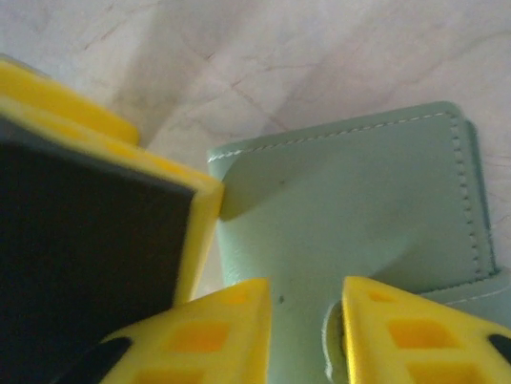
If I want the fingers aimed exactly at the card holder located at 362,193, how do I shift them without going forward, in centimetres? 1.4 right and 2.2 up
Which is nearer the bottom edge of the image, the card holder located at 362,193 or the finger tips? the finger tips
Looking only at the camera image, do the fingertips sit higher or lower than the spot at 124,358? higher
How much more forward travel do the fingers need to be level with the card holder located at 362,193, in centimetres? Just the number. 1.4
